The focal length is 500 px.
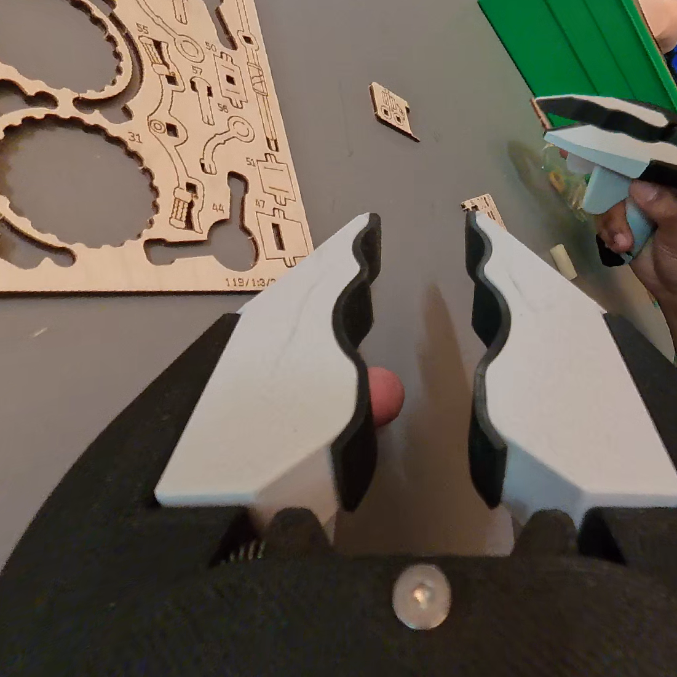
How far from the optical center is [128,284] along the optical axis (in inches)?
4.92

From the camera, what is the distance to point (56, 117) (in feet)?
0.407

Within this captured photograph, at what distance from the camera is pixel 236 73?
6.52 inches

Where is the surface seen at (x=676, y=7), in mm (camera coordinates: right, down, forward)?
(1018, -1001, 1188)

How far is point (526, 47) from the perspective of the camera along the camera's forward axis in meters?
0.386

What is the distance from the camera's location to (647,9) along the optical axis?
4.036 feet

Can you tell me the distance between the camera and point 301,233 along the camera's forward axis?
16.6cm

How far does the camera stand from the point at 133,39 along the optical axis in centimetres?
14.3

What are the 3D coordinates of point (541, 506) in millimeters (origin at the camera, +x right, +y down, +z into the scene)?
(29, 23, 69)

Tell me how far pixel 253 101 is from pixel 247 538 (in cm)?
14.5

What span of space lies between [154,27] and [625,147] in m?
0.255

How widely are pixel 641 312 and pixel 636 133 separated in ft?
0.658

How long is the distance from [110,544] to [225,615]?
0.065ft

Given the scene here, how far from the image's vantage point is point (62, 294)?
0.392 ft

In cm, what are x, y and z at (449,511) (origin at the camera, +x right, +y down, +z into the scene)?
(4.2, 5.8, 18.1)

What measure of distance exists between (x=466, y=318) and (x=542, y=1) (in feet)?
1.063

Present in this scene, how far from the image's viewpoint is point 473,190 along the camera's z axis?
0.268 meters
